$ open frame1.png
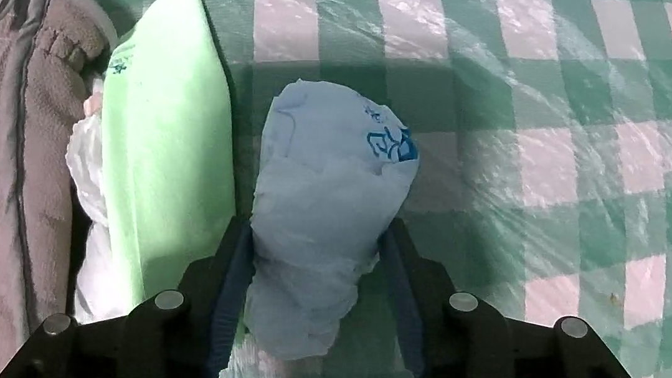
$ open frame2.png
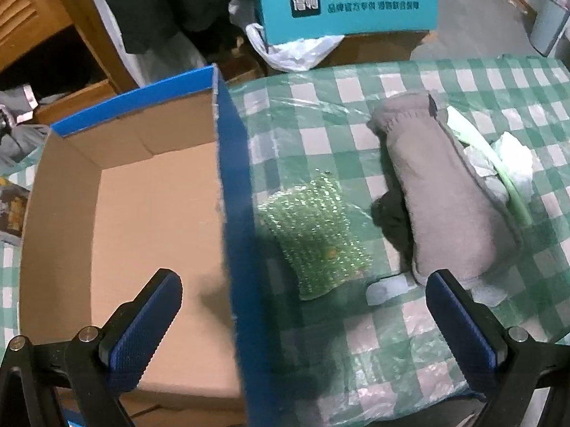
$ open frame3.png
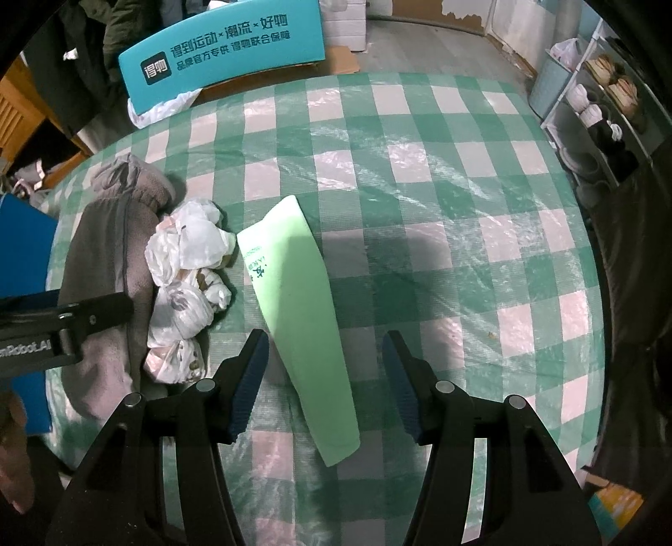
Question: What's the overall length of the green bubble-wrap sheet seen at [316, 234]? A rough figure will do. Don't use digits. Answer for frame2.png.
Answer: Ten centimetres

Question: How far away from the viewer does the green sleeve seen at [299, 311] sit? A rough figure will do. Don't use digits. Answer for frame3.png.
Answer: Sixteen centimetres

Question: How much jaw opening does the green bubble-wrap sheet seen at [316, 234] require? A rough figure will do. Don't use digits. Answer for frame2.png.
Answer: Seven centimetres

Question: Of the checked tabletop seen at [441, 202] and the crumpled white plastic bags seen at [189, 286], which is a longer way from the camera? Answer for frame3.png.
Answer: The checked tabletop

